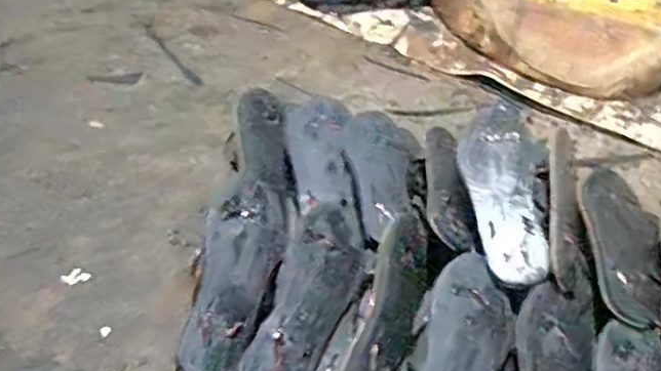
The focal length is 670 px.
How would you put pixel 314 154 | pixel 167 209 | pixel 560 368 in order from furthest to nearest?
1. pixel 167 209
2. pixel 314 154
3. pixel 560 368

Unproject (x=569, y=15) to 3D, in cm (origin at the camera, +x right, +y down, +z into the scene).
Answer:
(38.9, -27.6, 107.5)

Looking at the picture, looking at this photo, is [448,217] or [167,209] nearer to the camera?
[448,217]

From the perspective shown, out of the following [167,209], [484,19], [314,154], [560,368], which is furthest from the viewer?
[484,19]

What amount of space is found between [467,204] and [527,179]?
0.250ft

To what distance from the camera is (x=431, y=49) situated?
47.31 inches

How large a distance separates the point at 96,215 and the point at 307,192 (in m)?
0.297

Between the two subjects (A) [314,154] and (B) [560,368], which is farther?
(A) [314,154]

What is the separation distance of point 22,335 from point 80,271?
3.85 inches

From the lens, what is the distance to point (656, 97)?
1088 mm

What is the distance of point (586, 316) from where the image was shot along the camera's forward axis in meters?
0.695

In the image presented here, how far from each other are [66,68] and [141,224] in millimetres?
352

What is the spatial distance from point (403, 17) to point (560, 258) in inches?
25.60

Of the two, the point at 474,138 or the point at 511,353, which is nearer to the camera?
the point at 511,353

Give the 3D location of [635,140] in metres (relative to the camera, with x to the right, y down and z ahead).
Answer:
(0.478, -0.071, 1.009)

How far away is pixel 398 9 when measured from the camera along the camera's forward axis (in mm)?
1242

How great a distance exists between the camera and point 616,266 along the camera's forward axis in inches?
28.51

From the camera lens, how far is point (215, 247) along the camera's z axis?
78.5 centimetres

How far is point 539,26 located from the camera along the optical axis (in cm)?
110.2

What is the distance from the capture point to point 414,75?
114.9 centimetres

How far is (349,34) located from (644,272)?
2.233 feet

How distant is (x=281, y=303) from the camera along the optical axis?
722mm

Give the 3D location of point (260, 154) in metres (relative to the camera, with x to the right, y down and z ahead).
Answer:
(-0.085, -0.038, 0.864)
